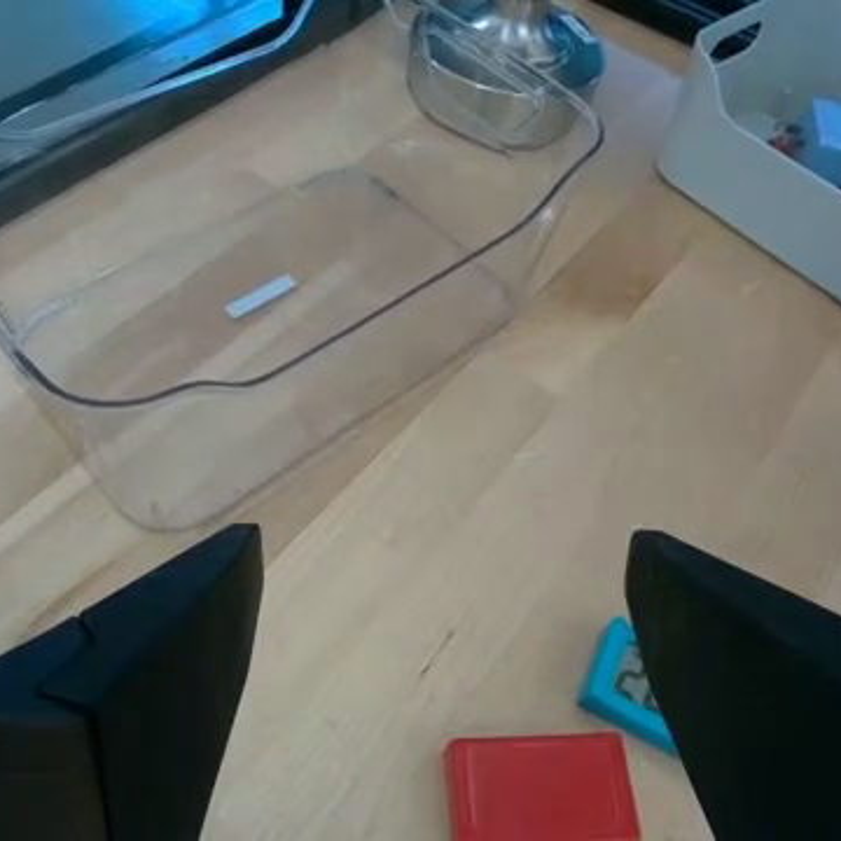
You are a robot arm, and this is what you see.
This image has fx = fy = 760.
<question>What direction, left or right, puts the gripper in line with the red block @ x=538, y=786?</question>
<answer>Confirmed: right.</answer>
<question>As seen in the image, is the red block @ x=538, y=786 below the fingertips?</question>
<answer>Yes.</answer>
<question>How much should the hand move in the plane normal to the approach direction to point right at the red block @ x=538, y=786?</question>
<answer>The gripper should go 46 millimetres to the right and 146 millimetres down.</answer>
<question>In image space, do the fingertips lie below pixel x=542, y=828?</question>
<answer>No.</answer>
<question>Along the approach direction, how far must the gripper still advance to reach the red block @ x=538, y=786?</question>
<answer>Still 102 millimetres.</answer>
